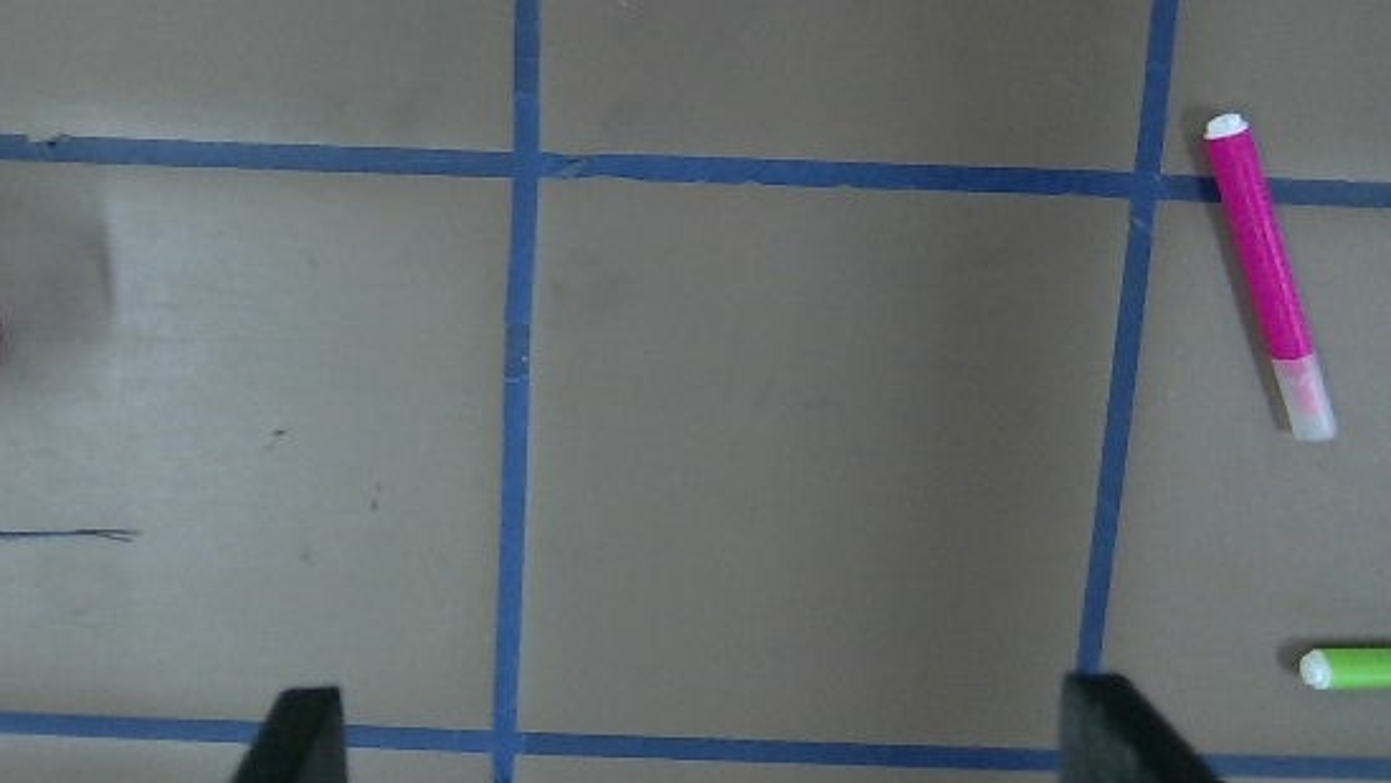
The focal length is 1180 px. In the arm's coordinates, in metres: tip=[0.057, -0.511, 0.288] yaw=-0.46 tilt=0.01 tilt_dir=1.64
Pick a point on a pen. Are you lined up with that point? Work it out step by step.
Pen: pixel (1230, 145)
Spot straight below the gripper: (646, 354)
Gap right in the picture ≈ 0.217 m
Gap up in the picture ≈ 0.076 m
Picture right, in the arm's axes = (cos(yaw), sin(yaw)) = (cos(-0.46), sin(-0.46)) = (0.896, -0.444)
Picture up, in the arm's axes = (-sin(yaw), cos(yaw)) = (0.444, 0.896)
Move = gap right × picture right + gap up × picture up = 0.217 × (0.896, -0.444) + 0.076 × (0.444, 0.896) = (0.228, -0.028) m
Target = tip + move = (0.057, -0.511) + (0.228, -0.028) = (0.285, -0.539) m
Length of the move = √(0.228² + (-0.028)²) = 0.230 m
Lined up (within 0.02 m)? 0.230 ≥ 0.02, so no
